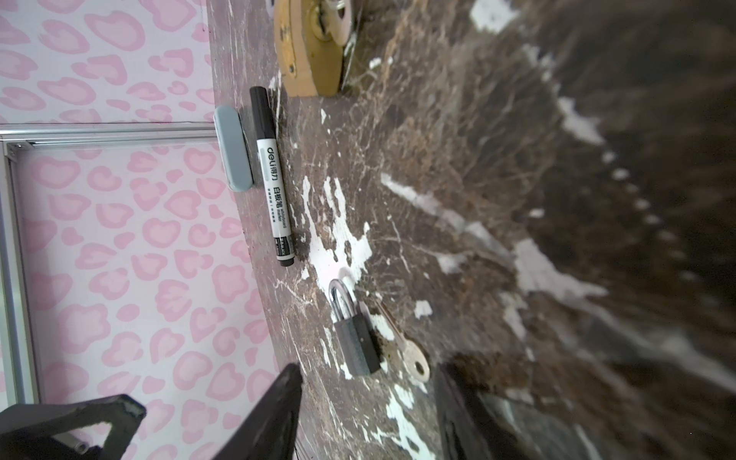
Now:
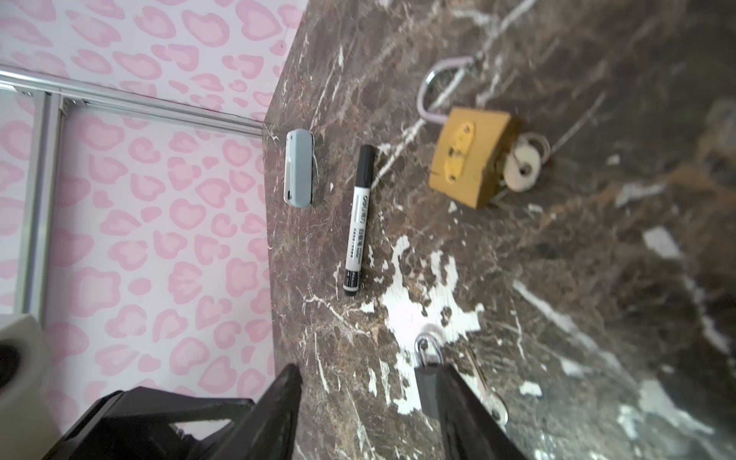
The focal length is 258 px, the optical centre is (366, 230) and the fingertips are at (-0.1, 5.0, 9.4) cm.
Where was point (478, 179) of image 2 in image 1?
[303, 50]
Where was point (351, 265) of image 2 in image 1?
[277, 231]
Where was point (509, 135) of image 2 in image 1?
out of view
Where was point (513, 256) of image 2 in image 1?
[373, 143]
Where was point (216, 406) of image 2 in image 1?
[79, 410]
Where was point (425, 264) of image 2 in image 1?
[323, 200]
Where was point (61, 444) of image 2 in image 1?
out of view
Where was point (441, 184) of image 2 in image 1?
[290, 84]
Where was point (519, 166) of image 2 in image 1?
[337, 9]
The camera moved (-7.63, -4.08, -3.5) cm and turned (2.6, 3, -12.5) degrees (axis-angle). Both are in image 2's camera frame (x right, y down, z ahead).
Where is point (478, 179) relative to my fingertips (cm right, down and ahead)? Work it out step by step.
Match in image 1: (303, 50)
Lens distortion: small
Corrected for the turn = (303, 50) rotated by (-2.6, -3, 12.5) degrees = (329, 55)
Shift in x = 329 - 478 = -149 px
Pixels from centre = 329 - 366 = -37 px
Depth = (focal length · move right - pixels from centre · move ahead) / shift = (258 · (-7.63) - (-37) · (-3.5)) / (-149) = (-1968.54 - 129.5) / (-149) = -2098.04 / (-149) = 14.1 cm
Right of the camera ≈ 6.1 cm
Down from the camera ≈ -2.6 cm
Offset = (right, down, depth) - fingertips = (6.1, -2.6, 14.1) - (-0.1, 5.0, 9.4) = (6.2, -7.6, 4.7) cm
Would the fingertips close on that exact spot? no
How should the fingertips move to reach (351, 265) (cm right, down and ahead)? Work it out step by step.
Match in image 1: (277, 231)
Lens distortion: small
Corrected for the turn = (277, 231) rotated by (-2.6, -3, 12.5) degrees = (262, 222)
Shift in x = 262 - 351 = -89 px
Pixels from centre = 262 - 366 = -104 px
Depth = (focal length · move right - pixels from centre · move ahead) / shift = (258 · (-7.63) - (-104) · (-3.5)) / (-89) = (-1968.54 - 364) / (-89) = -2332.54 / (-89) = 26.2 cm
Right of the camera ≈ -1.5 cm
Down from the camera ≈ 3.3 cm
Offset = (right, down, depth) - fingertips = (-1.5, 3.3, 26.2) - (-0.1, 5.0, 9.4) = (-1.4, -1.7, 16.8) cm
Would the fingertips close on that exact spot? no
